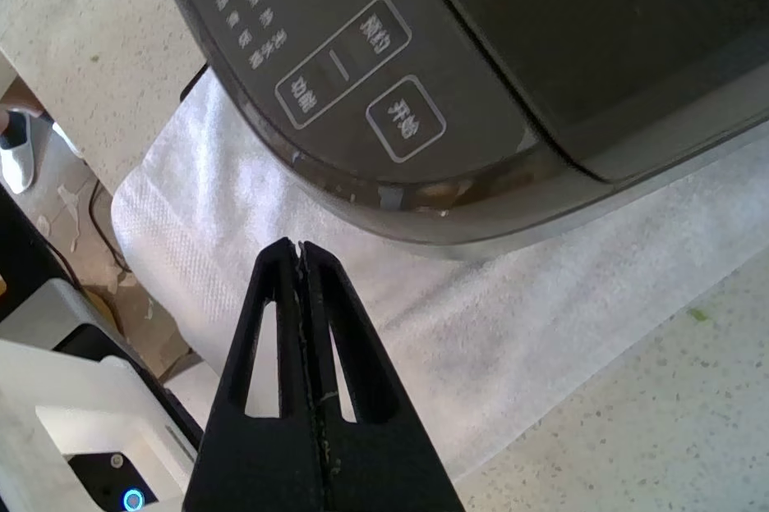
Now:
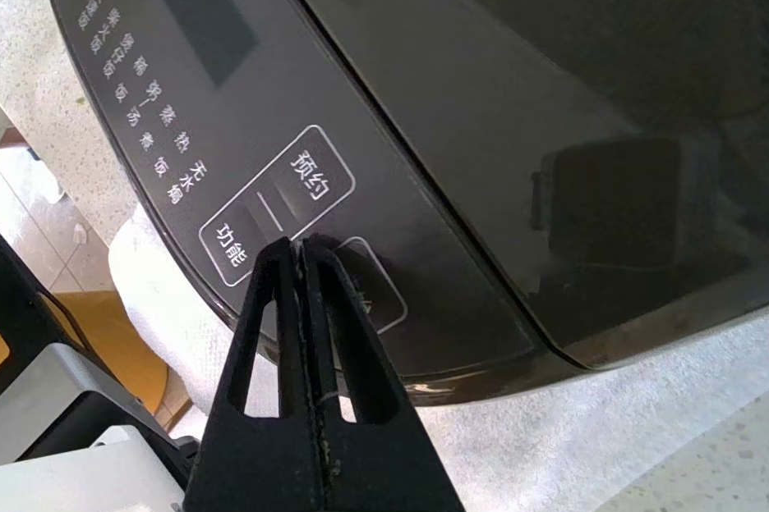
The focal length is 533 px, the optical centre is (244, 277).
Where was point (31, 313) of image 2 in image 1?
[31, 252]
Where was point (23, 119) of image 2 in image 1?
[33, 74]
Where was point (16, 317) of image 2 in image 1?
[14, 255]
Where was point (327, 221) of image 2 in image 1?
[386, 69]
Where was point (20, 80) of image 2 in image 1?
[33, 37]
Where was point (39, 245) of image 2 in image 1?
out of view
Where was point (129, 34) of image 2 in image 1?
out of view
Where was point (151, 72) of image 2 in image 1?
out of view
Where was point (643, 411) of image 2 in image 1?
[586, 329]
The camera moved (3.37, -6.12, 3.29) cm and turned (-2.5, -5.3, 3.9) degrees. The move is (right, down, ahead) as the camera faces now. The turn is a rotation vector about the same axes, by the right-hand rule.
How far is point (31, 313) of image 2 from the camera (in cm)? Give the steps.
In image 1: (31, 252)
Lens distortion: small
With the camera's turn undone = (31, 252) rotated by (2.5, 5.3, -3.9) degrees = (84, 242)
Disparity in y = 242 - 313 = -71 px
Pixels from centre = 242 - 277 = -35 px
Depth = (focal length * move down - pixels from centre * move ahead) / disparity = (533 * (-6.12) - (-35) * 3.29) / (-71) = (-3261.96 - (-115.15)) / (-71) = -3146.81 / (-71) = 44.3 cm
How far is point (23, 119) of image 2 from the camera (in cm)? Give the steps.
In image 1: (33, 74)
Lens distortion: small
With the camera's turn undone = (33, 74) rotated by (2.5, 5.3, -3.9) degrees = (71, 67)
Disparity in y = 67 - 119 = -52 px
Pixels from centre = 67 - 277 = -210 px
Depth = (focal length * move down - pixels from centre * move ahead) / disparity = (533 * (-6.12) - (-210) * 3.29) / (-52) = (-3261.96 - (-690.9)) / (-52) = -2571.06 / (-52) = 49.4 cm
